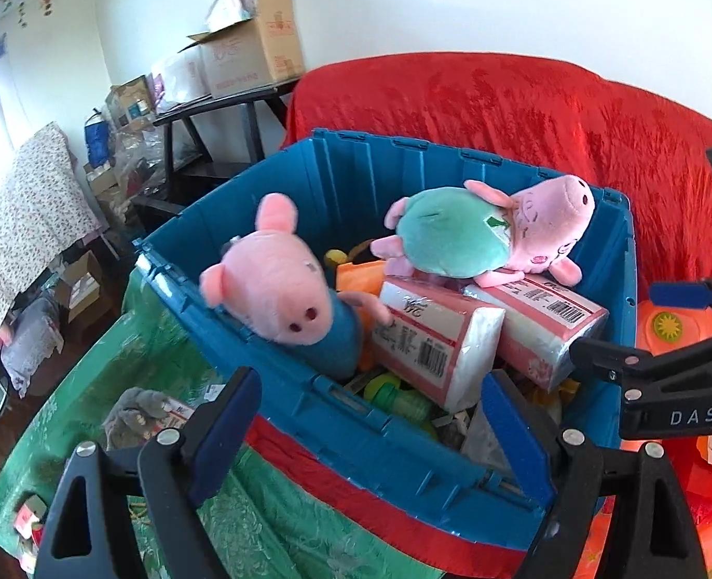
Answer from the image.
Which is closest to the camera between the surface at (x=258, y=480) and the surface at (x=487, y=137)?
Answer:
It's the surface at (x=258, y=480).
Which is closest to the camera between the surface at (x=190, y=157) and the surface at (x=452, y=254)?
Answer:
It's the surface at (x=452, y=254).
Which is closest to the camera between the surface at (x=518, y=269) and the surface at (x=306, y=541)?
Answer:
It's the surface at (x=518, y=269).
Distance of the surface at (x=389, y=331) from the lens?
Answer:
Its depth is about 28.6 cm.
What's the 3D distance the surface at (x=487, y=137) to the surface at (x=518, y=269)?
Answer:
Around 33.9 cm, point to point.
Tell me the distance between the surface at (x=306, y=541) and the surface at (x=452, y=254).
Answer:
Just about 40.8 cm.
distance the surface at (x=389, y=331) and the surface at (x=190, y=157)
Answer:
I get 163.5 cm.
